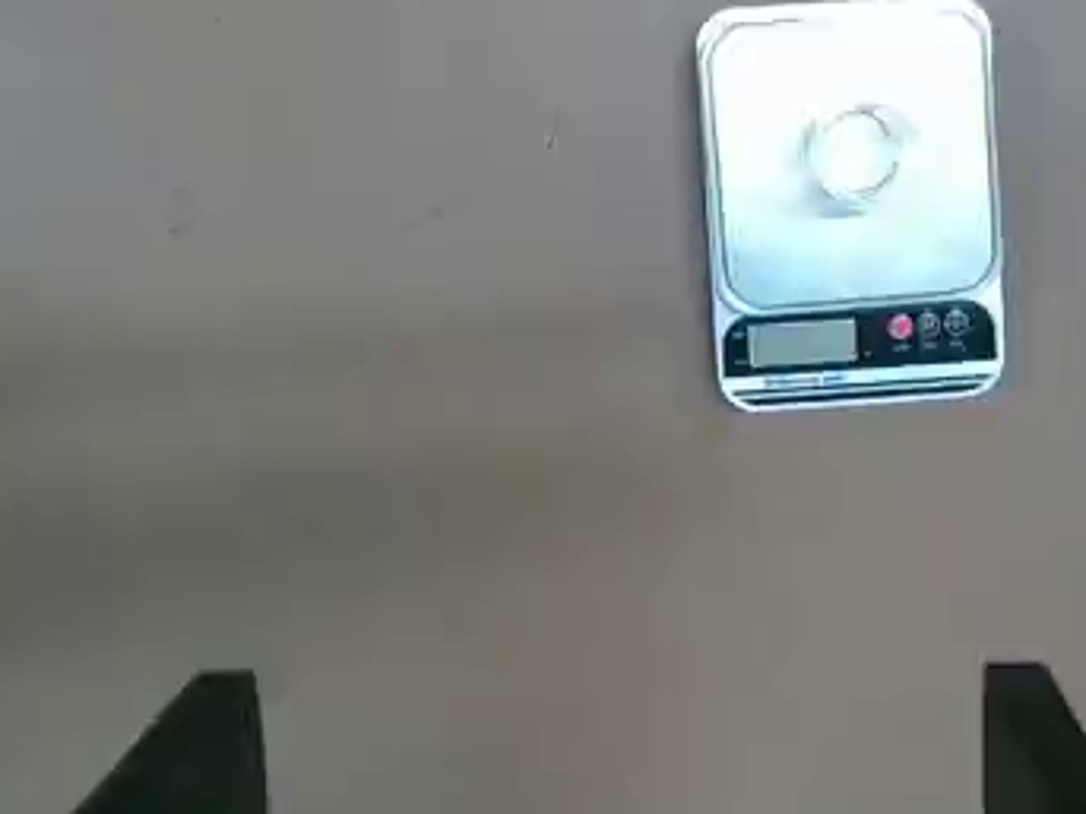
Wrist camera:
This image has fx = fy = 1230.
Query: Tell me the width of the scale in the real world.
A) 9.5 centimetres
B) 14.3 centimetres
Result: B) 14.3 centimetres
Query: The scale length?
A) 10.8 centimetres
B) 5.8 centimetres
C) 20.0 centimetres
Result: C) 20.0 centimetres
